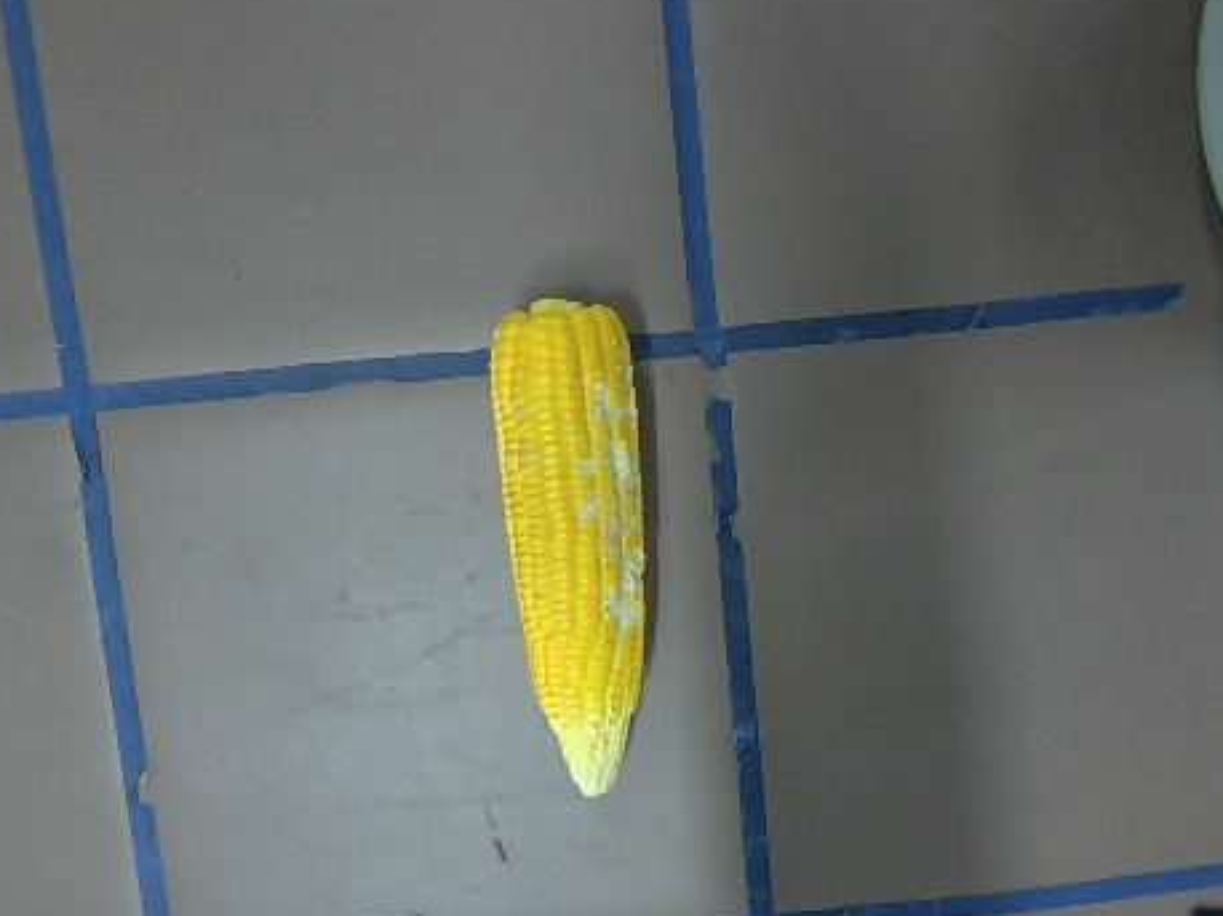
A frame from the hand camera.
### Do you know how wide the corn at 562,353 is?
about 0.048 m

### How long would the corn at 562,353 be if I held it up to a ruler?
about 0.187 m

